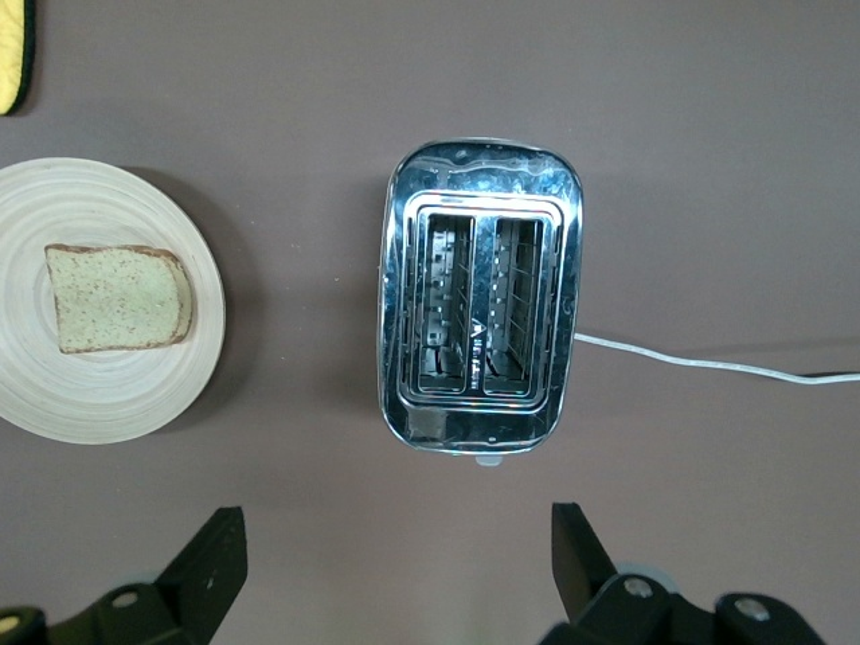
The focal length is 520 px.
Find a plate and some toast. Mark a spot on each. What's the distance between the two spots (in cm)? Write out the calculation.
Plate: at (81, 390), depth ≈ 57.1 cm
Toast: at (117, 300), depth ≈ 54.5 cm
Offset across the image ≈ 11.4 cm
Depth offset = 57.1 - 54.5 = 2.6 cm
Straight-line distance = √(offset across the image² + depth offset²) = √(11.4² + 2.6²) = 11.7 cm
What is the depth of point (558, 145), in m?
0.555
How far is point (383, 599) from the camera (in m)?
0.645
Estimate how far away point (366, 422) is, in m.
0.605
